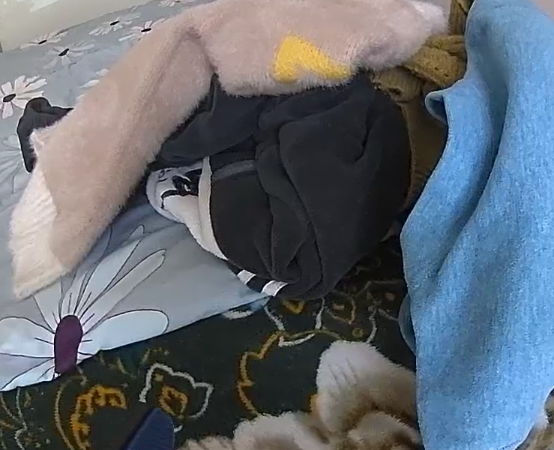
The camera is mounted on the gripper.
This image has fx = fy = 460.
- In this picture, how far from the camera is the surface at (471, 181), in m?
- 0.198m.
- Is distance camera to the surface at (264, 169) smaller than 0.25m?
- No.
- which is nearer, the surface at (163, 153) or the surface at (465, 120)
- The surface at (465, 120).
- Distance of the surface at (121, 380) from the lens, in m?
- 0.286m.
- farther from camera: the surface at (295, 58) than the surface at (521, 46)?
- Yes.
